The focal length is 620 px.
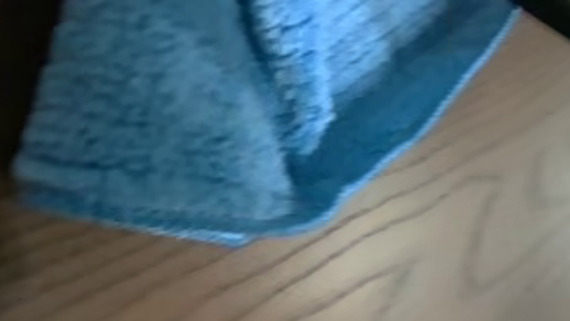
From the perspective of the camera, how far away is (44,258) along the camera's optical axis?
11.9 centimetres

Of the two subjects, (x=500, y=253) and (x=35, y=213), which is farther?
(x=500, y=253)

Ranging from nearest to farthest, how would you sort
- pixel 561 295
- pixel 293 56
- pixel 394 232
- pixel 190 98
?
pixel 190 98, pixel 293 56, pixel 394 232, pixel 561 295

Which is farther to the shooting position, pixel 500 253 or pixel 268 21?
pixel 500 253

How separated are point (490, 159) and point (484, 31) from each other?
90 mm

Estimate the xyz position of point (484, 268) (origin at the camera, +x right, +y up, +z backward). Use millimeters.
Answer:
(95, -51, -289)

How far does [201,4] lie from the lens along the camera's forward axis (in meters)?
0.111

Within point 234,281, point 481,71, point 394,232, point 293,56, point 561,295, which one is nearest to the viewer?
point 293,56

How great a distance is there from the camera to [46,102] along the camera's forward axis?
96mm

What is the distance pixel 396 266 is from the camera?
0.730ft

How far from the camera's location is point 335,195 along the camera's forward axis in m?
0.138

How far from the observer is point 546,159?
0.358 m

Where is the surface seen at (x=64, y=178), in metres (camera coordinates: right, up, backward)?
(-0.034, -0.003, -0.099)

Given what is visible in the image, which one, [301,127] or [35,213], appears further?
[301,127]

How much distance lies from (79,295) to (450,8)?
0.160 m

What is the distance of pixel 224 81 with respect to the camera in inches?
4.55

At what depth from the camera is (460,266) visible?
267 mm

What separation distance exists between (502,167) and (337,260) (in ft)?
0.470

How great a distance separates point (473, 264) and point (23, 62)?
221mm

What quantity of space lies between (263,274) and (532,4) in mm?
114

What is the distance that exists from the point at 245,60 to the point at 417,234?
135mm

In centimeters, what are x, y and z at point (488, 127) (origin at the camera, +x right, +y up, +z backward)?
(9.6, 1.6, -28.5)

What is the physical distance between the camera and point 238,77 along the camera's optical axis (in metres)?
0.119
